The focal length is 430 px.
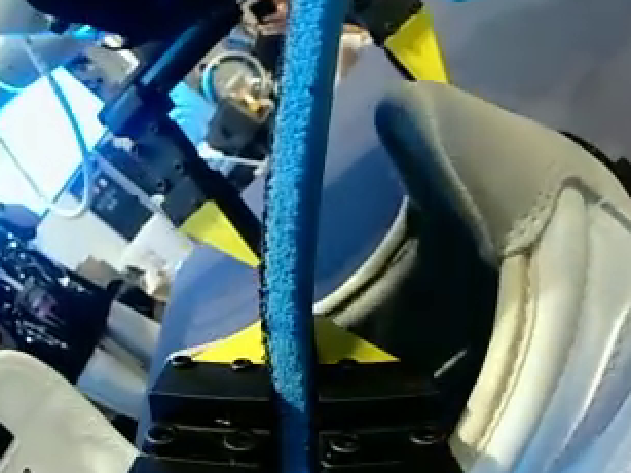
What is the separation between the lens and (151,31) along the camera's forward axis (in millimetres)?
154

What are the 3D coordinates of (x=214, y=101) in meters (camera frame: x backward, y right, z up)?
(-2.996, -0.739, 0.973)

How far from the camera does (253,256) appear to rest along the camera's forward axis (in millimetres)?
165

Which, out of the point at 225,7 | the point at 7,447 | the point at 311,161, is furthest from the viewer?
the point at 225,7

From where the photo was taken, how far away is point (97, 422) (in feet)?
0.394

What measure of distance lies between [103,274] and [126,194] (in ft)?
4.144

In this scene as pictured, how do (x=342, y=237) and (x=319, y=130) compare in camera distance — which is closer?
(x=319, y=130)

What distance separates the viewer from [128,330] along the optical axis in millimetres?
1409

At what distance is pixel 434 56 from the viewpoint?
0.132 metres

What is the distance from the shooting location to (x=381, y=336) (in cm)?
12.3

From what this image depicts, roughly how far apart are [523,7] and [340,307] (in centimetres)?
35.8

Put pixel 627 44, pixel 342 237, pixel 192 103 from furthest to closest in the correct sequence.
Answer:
pixel 192 103
pixel 342 237
pixel 627 44

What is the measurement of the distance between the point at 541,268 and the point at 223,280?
19.94 inches

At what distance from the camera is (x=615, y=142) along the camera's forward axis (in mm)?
174

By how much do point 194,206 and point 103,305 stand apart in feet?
4.707

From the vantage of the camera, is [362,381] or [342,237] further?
[342,237]

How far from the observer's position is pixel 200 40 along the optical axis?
0.164 metres

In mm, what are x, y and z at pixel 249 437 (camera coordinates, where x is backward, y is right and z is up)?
(-73, -11, -37)

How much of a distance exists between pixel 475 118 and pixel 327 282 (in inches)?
10.42

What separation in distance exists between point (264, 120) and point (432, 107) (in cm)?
260.9

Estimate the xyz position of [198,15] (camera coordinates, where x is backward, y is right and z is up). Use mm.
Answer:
(-153, -47, 88)

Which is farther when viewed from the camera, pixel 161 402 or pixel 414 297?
pixel 414 297

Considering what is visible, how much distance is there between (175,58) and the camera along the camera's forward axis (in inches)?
6.49
